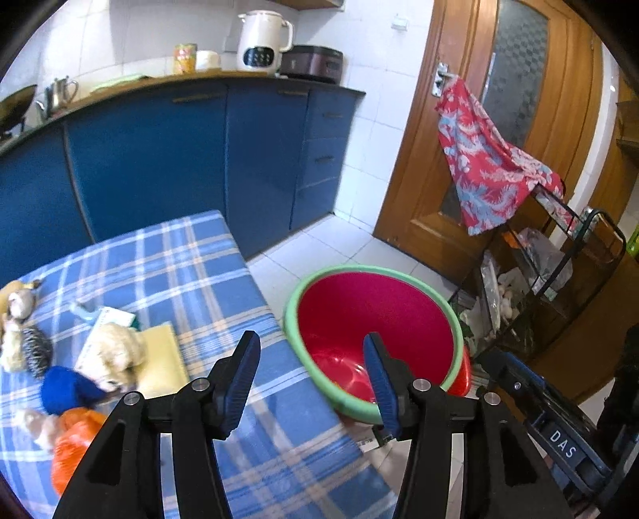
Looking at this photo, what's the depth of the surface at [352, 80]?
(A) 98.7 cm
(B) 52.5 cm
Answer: A
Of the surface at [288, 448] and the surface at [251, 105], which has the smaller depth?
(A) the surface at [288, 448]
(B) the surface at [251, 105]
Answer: A
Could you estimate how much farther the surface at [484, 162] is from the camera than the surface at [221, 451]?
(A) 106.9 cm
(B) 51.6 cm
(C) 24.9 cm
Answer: B
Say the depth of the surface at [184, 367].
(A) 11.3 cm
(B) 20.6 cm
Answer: B
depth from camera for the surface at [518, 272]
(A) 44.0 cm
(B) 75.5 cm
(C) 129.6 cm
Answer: B
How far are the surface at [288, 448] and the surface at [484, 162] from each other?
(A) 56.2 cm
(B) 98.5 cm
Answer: B
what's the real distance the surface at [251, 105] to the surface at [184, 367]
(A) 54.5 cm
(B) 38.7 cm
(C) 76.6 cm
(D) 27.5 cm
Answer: C
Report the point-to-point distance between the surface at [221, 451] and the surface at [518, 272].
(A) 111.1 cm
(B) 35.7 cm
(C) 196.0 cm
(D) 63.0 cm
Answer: A
